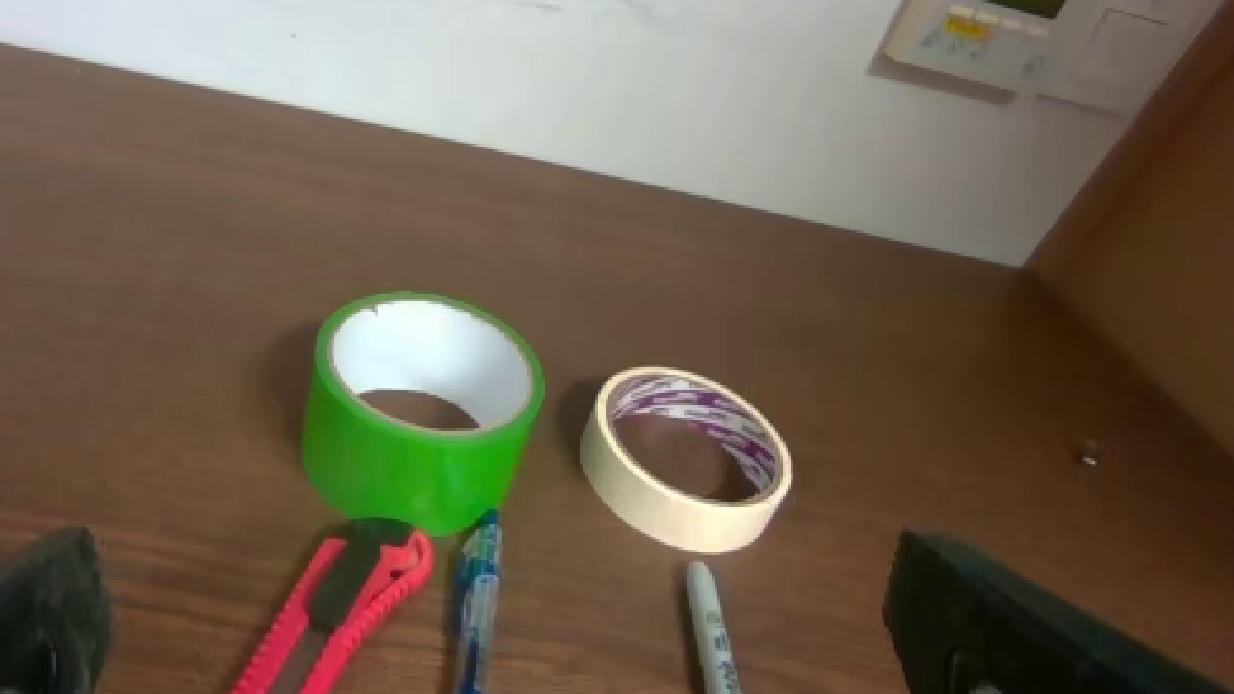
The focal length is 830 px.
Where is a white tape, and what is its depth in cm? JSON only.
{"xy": [705, 525], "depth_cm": 33.1}
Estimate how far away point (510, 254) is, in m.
0.503
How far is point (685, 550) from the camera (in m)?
0.337
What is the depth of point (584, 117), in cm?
62.1
